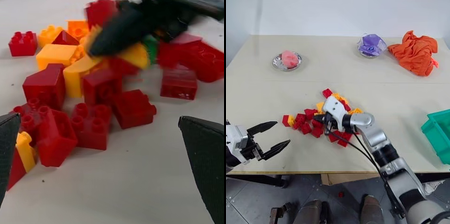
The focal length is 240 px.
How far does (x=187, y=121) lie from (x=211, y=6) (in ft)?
0.378

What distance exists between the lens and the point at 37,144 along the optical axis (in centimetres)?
16.4

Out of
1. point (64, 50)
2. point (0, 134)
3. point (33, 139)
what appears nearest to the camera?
point (0, 134)

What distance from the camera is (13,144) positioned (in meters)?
0.091

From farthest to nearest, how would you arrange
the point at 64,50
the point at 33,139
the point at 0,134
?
the point at 64,50 > the point at 33,139 > the point at 0,134

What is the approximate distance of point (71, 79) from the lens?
0.715 ft

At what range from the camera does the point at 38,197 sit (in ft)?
0.488

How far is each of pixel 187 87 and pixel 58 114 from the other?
4.69 inches

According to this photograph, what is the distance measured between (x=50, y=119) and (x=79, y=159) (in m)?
0.037

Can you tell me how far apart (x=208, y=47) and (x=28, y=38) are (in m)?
0.209

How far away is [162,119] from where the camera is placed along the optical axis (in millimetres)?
207

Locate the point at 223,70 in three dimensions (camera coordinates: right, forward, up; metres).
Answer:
(0.104, 0.233, 0.040)

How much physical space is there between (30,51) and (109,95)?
150mm

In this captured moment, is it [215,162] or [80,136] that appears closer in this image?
[215,162]

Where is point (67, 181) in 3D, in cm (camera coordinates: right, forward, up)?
(-3.1, 15.9, -4.7)

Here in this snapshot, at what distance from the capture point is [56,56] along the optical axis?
0.234 metres

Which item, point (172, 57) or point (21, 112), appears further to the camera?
point (172, 57)

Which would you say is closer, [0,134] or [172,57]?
[0,134]

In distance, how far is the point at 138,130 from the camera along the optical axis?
0.197 metres

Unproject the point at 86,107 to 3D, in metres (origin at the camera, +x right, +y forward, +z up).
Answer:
(-0.020, 0.186, 0.003)

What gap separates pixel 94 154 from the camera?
0.580 ft

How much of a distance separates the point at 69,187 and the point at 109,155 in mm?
39

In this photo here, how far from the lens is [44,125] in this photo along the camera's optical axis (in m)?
0.164
